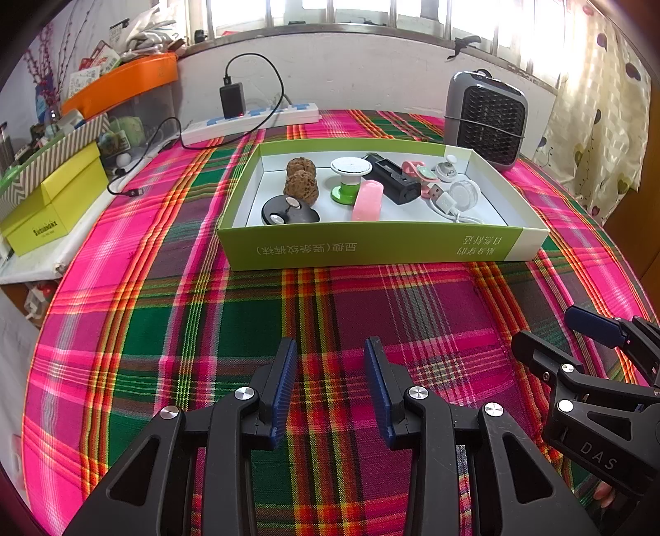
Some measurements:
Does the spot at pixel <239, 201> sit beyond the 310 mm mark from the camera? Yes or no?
No.
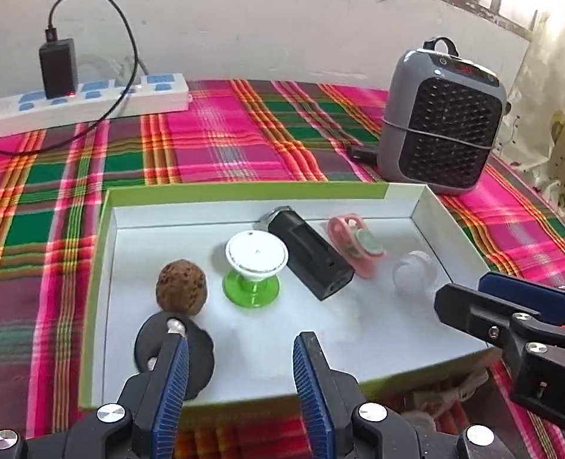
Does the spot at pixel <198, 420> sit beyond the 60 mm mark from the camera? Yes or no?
Yes.
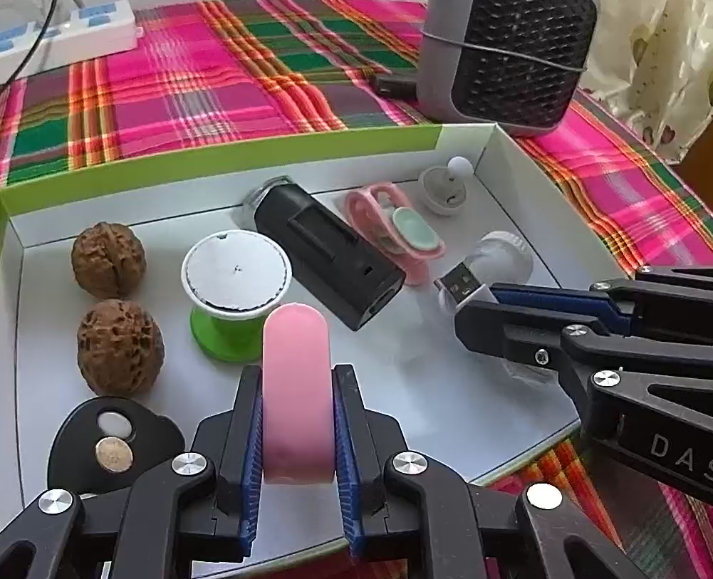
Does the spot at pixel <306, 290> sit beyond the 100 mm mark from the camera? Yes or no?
Yes.
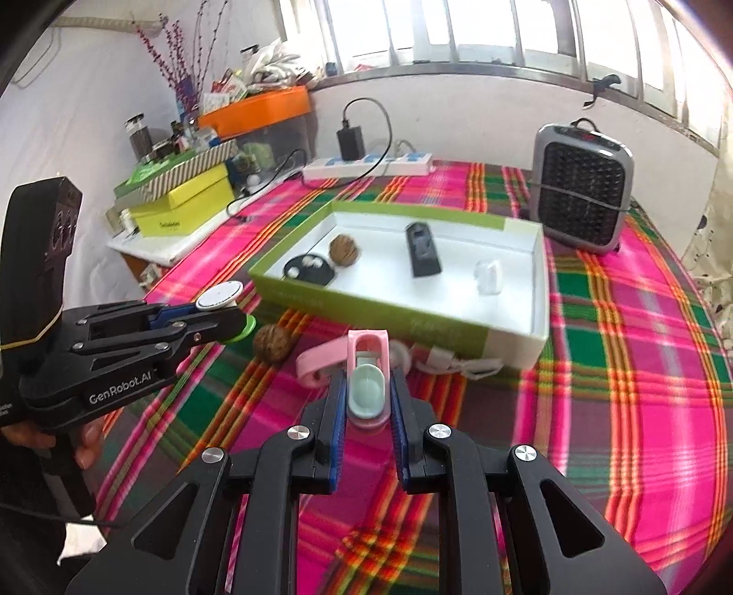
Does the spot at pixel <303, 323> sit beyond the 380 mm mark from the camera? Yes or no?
No.
